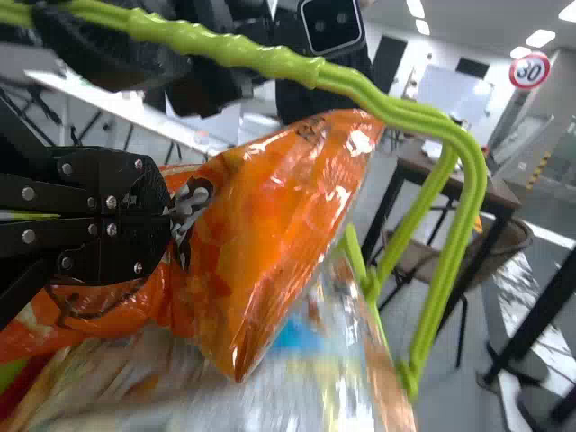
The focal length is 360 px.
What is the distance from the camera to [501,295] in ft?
8.520

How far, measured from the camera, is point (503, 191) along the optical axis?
103.7cm

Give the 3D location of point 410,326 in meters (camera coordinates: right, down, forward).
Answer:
(0.674, 0.639, 2.004)

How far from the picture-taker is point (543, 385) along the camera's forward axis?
182.5cm

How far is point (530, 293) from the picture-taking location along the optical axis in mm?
2727

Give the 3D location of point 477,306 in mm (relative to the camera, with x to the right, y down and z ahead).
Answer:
(1250, 626, 2375)

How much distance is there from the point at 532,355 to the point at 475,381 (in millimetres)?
485

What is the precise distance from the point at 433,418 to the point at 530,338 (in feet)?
2.144

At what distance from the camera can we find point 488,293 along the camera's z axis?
8.450 ft

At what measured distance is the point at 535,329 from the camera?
1663 mm

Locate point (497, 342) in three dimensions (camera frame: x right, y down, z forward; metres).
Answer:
(1.196, 0.752, 2.048)

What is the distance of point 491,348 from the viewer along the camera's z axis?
1952 mm

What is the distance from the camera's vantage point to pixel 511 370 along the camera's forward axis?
1.815 m

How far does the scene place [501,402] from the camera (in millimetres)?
1639
